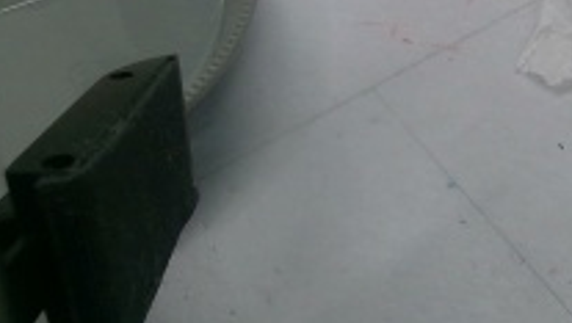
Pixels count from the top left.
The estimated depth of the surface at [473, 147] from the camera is 0.173 m.
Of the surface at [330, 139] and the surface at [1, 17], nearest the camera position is the surface at [330, 139].
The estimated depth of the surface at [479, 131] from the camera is 0.176 m.
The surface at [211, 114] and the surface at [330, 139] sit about 0.038 m from each other.
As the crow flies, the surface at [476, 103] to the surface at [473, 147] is 0.017 m.
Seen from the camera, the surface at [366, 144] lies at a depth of 0.178 m.
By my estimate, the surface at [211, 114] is 0.192 m from the camera.
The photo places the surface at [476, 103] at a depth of 0.182 m.
